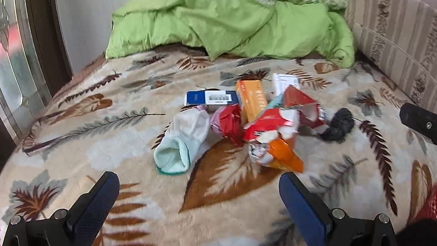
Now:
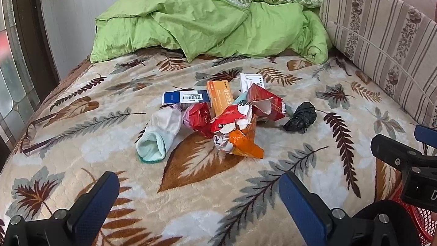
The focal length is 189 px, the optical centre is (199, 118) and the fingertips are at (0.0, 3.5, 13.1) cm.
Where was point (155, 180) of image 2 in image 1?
[176, 197]
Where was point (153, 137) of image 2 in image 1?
[175, 144]
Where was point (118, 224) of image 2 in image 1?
out of view
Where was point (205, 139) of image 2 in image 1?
[235, 147]
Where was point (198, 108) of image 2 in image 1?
[231, 111]
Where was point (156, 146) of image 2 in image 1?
[178, 155]
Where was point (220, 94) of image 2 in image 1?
[252, 96]
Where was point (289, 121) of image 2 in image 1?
[328, 129]
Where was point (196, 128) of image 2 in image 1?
[227, 135]
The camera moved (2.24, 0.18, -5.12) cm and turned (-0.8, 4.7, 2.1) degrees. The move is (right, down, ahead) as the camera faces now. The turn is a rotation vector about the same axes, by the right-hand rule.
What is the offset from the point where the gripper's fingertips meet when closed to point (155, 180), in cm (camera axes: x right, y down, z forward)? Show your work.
Match in image 1: (176, 197)
Lens distortion: too large to triangulate
Depth ~ 25.8 cm
Right of the camera ~ -6.3 cm
Down from the camera ~ 9.0 cm
From the fingertips = (right, down, depth) - fingertips = (-6.3, 9.0, 25.8) - (0.0, 3.5, 13.1) = (-6.3, 5.5, 12.7) cm
Is that point where the fingertips would close? no
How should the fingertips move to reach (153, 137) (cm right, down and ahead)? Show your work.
Match in image 1: (175, 144)
Lens distortion: small
Without the rotation = (175, 144) rotated by (0.8, -4.7, -2.1) degrees = (160, 143)
Disparity in x = 160 - 153 = 7 px, too small to triangulate
Depth ~ 28.3 cm
Right of the camera ~ -7.1 cm
Down from the camera ~ 2.9 cm
From the fingertips = (right, down, depth) - fingertips = (-7.1, 2.9, 28.3) - (0.0, 3.5, 13.1) = (-7.1, -0.6, 15.2) cm
Is that point where the fingertips would close? no
